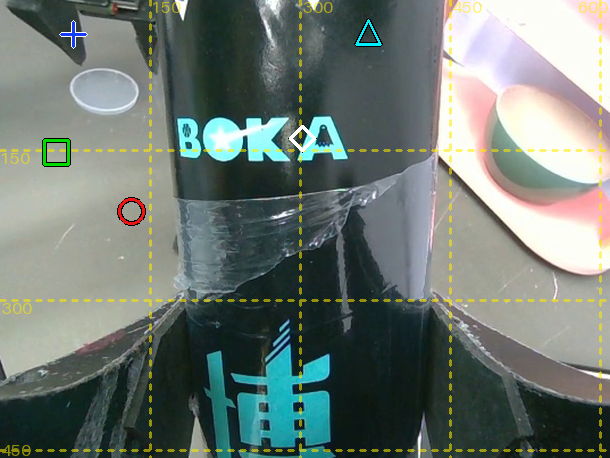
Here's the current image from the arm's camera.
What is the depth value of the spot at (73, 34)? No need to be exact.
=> 400 mm
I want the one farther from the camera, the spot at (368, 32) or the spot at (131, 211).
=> The spot at (131, 211)
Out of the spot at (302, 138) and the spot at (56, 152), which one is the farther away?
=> The spot at (56, 152)
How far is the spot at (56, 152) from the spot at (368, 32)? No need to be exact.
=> 427 mm
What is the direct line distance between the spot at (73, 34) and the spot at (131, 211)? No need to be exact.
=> 164 mm
